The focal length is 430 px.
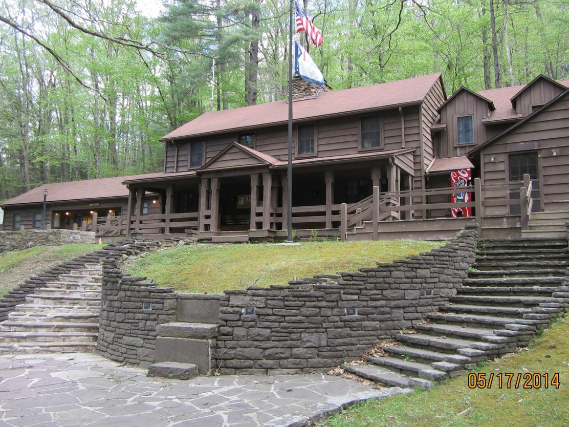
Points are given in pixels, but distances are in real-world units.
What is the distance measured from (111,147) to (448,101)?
3130 cm

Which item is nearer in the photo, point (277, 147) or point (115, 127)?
point (277, 147)

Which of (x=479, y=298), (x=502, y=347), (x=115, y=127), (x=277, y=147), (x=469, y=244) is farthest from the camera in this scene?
(x=115, y=127)

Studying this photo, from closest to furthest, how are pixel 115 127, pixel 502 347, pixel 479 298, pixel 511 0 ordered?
pixel 502 347 → pixel 479 298 → pixel 511 0 → pixel 115 127

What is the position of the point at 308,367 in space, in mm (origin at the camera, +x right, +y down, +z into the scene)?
(387, 2491, 6981)

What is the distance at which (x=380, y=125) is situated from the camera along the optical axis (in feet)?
55.7

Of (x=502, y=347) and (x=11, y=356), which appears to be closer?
(x=502, y=347)

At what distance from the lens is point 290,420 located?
474 cm

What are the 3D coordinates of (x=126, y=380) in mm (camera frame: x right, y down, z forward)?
(-2487, 2625, 6825)

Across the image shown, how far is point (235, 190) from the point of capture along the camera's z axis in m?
19.7

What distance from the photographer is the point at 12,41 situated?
20322 mm

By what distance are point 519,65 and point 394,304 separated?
3053 cm

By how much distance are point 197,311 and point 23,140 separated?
120 feet

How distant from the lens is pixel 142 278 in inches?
339

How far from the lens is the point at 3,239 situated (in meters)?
20.2

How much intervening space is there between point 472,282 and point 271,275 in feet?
13.6

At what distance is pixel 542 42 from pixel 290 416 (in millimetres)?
32929

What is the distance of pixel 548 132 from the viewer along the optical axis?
12905mm

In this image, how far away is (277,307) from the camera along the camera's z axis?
23.4 ft

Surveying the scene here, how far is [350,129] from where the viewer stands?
17495mm

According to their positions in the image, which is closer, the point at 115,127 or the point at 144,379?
the point at 144,379

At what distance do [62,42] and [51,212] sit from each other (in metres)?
12.7

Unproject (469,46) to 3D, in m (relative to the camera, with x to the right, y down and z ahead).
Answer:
(11.75, -10.54, 27.14)
